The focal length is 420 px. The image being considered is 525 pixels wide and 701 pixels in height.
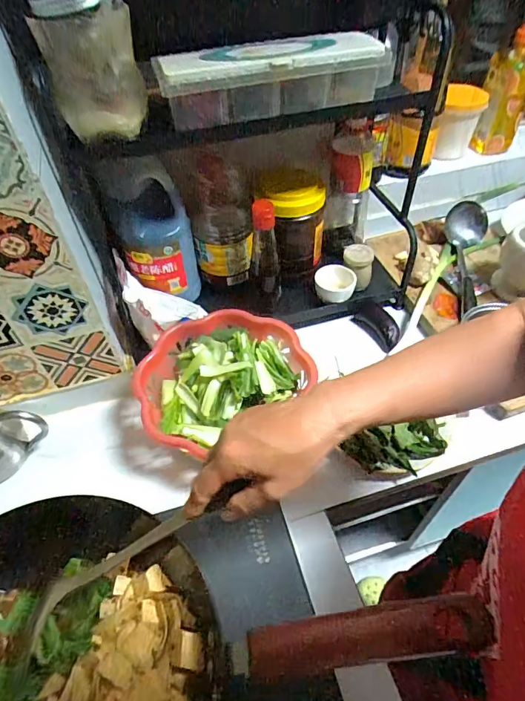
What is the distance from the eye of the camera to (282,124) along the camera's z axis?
555 mm

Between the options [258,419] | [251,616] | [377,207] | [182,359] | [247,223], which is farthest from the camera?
[377,207]

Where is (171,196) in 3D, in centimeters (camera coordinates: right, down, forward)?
(-13.7, -23.1, 63.1)

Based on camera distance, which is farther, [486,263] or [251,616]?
[486,263]

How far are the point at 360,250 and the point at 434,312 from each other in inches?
6.88

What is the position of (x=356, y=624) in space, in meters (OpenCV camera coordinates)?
(0.070, 0.203, 0.311)

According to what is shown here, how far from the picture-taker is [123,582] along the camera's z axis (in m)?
0.409

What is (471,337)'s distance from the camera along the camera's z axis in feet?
1.123

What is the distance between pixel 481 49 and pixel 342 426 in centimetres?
132.1

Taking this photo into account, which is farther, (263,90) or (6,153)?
(263,90)

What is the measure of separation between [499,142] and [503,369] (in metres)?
0.860

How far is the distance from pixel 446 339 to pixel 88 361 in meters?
0.500

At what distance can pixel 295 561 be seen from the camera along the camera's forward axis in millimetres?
520

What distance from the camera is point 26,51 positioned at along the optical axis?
0.441 meters

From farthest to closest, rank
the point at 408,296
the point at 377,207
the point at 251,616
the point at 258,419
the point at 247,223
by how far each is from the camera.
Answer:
the point at 377,207 > the point at 408,296 > the point at 247,223 > the point at 251,616 > the point at 258,419

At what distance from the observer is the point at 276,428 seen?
0.310m

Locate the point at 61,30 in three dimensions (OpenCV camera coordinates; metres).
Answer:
(-0.200, -0.318, 0.417)

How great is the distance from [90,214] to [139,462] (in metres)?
0.367

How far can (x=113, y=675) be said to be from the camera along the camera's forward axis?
1.174 feet

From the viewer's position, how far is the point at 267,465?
0.305 m

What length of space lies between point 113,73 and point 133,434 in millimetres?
476

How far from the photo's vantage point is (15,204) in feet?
1.440
